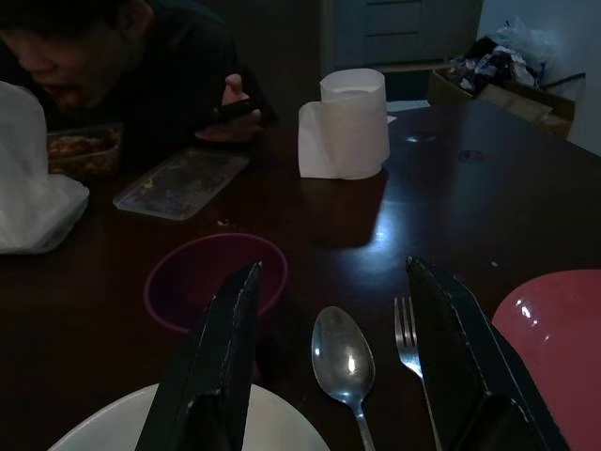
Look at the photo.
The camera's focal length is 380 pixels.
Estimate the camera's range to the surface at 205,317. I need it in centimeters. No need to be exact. About 8cm.
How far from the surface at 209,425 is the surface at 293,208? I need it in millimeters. About 375mm.
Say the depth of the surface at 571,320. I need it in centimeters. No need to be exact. About 27cm.
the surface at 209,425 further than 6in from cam Nope.
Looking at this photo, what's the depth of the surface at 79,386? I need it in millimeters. About 266mm.
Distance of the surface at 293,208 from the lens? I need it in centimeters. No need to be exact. About 44cm.
